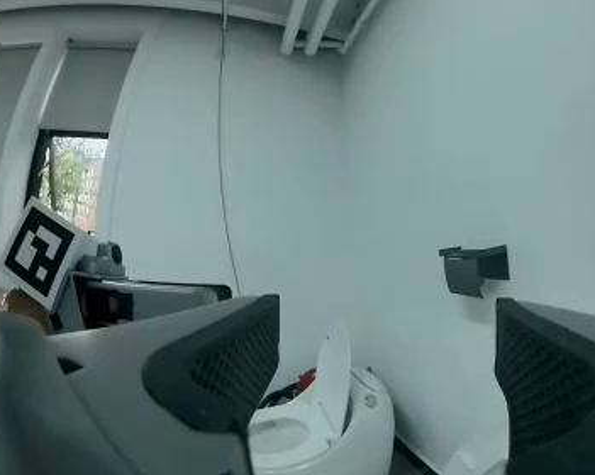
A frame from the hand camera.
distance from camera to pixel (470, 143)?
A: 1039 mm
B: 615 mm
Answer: B
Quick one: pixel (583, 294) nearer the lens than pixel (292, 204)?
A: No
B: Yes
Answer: B
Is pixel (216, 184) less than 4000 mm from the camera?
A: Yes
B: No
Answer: A
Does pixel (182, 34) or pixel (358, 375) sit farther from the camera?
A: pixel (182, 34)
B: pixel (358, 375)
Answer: A
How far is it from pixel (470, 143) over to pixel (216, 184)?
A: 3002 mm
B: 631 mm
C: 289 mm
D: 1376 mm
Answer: D
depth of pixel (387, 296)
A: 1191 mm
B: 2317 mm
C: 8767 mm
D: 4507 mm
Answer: A
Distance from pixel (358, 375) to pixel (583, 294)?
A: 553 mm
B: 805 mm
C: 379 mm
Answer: B
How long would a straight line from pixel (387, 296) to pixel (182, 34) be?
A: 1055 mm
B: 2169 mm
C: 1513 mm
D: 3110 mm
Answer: B
